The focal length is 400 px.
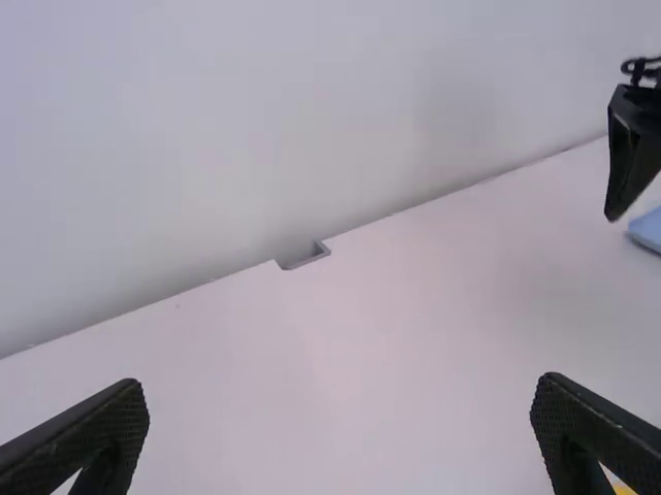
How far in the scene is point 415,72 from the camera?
49.6 cm

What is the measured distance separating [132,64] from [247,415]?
0.315 metres

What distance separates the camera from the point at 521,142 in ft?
2.200

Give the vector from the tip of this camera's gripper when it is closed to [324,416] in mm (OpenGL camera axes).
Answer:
(-12, -99, -231)

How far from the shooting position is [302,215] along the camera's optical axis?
51.7 centimetres

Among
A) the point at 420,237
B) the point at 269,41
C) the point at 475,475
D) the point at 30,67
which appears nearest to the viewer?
the point at 475,475

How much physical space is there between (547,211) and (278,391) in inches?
17.43

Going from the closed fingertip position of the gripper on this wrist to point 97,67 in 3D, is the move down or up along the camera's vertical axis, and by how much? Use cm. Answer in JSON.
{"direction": "up", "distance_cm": 18.9}

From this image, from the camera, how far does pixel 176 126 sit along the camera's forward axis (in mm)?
388

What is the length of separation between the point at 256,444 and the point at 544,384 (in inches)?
10.67

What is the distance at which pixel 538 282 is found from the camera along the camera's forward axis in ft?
1.461

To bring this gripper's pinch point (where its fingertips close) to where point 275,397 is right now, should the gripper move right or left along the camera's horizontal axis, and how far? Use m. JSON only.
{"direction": "left", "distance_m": 0.055}

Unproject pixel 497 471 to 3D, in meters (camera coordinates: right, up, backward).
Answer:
(0.113, -0.158, -0.286)

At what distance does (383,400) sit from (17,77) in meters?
0.389

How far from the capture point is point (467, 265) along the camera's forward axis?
1.553ft

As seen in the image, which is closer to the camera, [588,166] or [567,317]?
[567,317]

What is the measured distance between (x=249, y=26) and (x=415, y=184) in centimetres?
31.3

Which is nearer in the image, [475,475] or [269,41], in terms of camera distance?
[475,475]

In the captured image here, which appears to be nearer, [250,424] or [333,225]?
[250,424]

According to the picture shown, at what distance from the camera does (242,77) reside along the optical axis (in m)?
0.397

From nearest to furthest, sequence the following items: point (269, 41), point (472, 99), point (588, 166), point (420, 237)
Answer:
point (269, 41), point (420, 237), point (472, 99), point (588, 166)

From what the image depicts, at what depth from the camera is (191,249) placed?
46.1 cm

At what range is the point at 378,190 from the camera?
1.844 ft

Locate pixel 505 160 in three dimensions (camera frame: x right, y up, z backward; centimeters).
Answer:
(27.9, 15.3, -67.4)

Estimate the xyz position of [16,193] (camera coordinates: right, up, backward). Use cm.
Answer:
(-28.2, 5.1, -34.8)

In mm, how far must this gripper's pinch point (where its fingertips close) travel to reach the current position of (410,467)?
236

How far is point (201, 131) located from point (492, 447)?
0.383 meters
